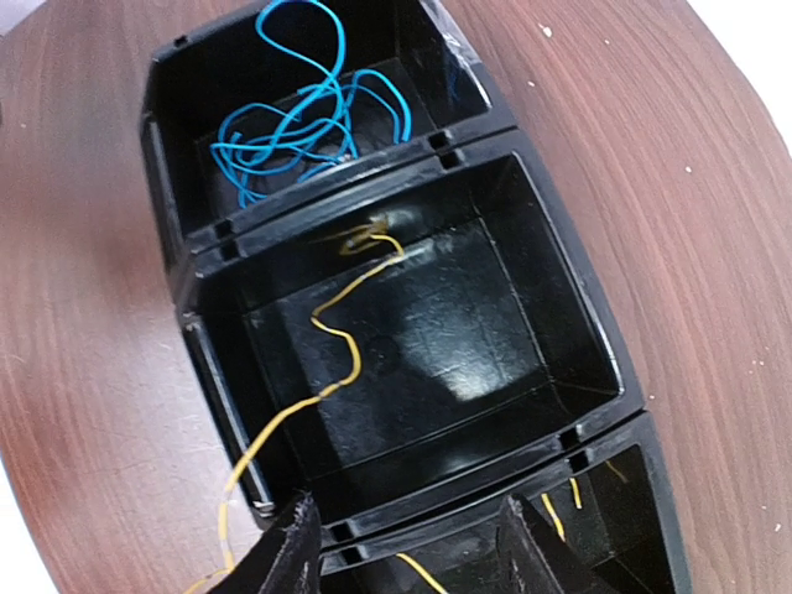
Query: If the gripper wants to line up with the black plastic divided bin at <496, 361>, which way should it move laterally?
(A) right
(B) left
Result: (A) right
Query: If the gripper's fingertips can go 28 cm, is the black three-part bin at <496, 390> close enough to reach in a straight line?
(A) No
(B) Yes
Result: (B) Yes
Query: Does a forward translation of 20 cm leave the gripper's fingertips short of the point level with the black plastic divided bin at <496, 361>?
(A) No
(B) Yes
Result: (A) No
